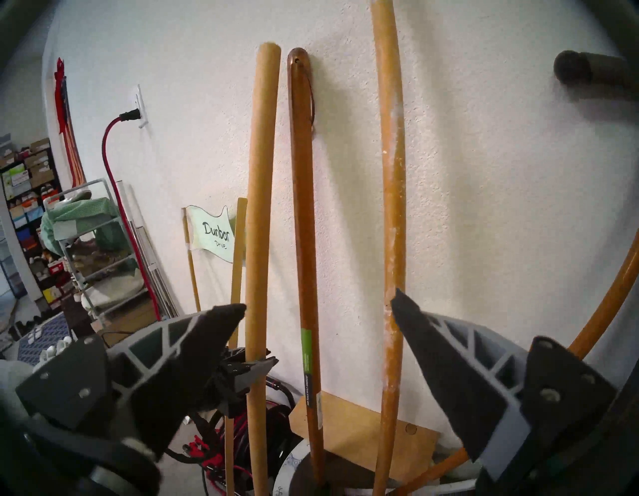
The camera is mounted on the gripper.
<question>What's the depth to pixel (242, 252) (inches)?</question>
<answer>~19.8 in</answer>
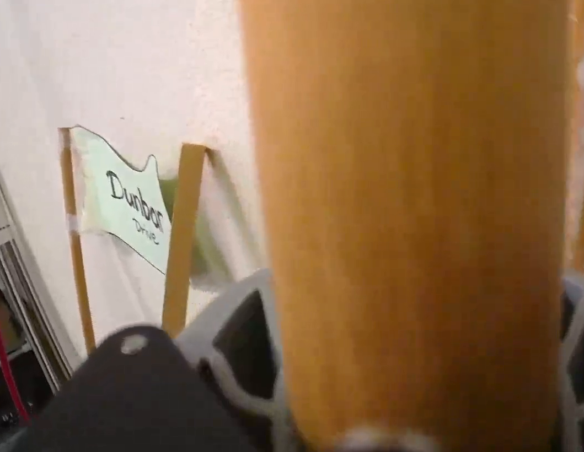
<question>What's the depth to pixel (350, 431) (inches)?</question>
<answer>~2.9 in</answer>
